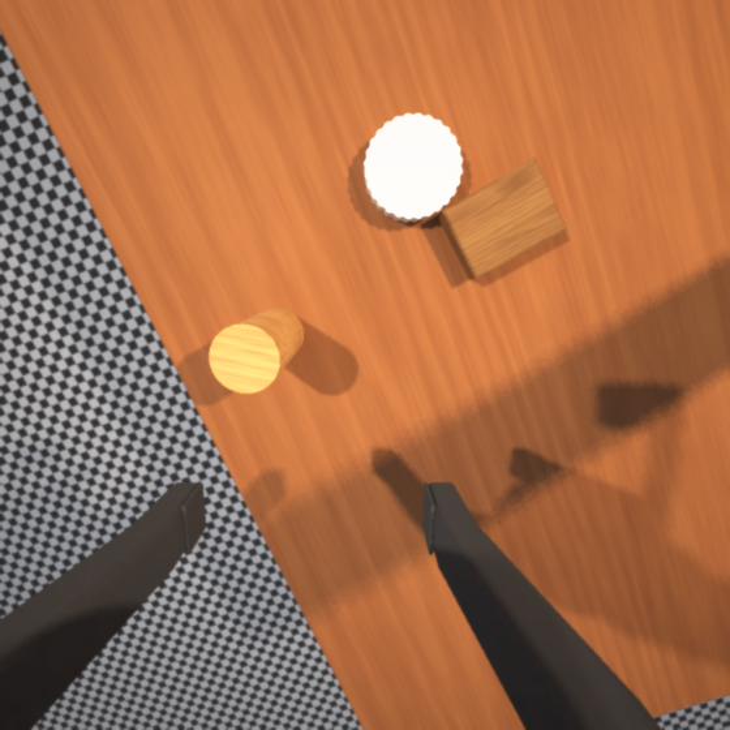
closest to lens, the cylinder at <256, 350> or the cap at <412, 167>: the cylinder
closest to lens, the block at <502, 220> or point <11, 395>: the block at <502, 220>
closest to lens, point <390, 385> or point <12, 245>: point <390, 385>
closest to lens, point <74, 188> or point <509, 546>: point <509, 546>
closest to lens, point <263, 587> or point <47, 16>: point <47, 16>
